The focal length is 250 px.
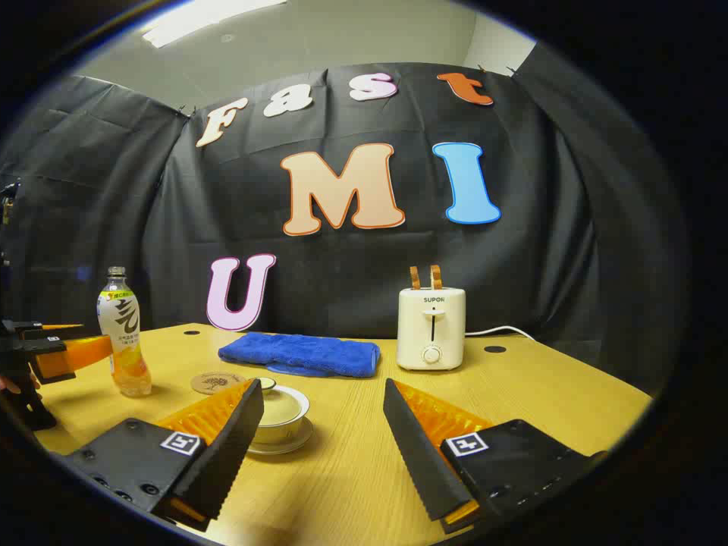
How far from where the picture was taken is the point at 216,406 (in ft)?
0.29

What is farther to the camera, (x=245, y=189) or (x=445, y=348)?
(x=245, y=189)

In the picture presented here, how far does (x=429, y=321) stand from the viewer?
416 millimetres

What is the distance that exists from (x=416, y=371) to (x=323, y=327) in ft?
1.35

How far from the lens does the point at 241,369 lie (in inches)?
15.55

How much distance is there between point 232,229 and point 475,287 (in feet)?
2.74

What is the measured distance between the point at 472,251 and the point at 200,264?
0.94 m

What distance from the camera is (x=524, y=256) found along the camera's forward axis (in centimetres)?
58.5

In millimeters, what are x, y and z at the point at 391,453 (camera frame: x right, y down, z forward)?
(38, 210, 185)

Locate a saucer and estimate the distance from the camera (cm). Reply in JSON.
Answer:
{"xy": [290, 444], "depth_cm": 17.5}

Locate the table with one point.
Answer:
(525, 393)

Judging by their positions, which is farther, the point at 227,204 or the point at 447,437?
the point at 227,204

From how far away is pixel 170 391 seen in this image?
0.801 ft

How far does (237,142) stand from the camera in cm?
77.5

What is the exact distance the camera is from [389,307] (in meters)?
0.72

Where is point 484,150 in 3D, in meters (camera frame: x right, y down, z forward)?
(0.399, -0.438, 0.618)

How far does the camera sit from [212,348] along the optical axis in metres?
0.50

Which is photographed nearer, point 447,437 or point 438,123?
point 447,437

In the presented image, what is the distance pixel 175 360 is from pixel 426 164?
2.939 feet
